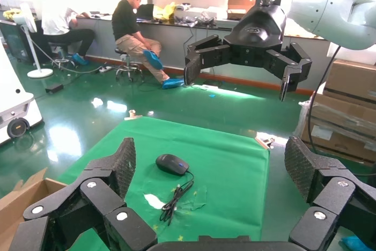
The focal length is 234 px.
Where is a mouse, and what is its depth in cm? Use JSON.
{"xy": [172, 164], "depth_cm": 71.8}
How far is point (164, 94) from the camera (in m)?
3.212
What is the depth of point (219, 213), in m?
0.611
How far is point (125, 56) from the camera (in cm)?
374.9
